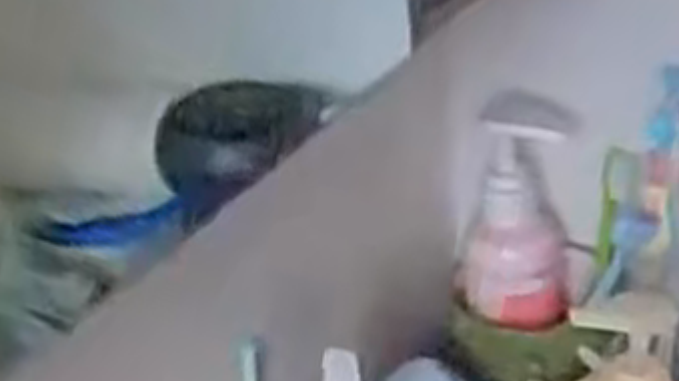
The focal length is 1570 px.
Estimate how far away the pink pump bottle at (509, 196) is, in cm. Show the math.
Edges: (522, 91), (510, 329)
Real span ≈ 11.2 cm
Span in pixels = √((522 − 510)² + (329 − 91)²) = 238 px
Distance from the camera = focal length × real span / span in pixels = 1570 × 11.2 / 238 = 73.9 cm
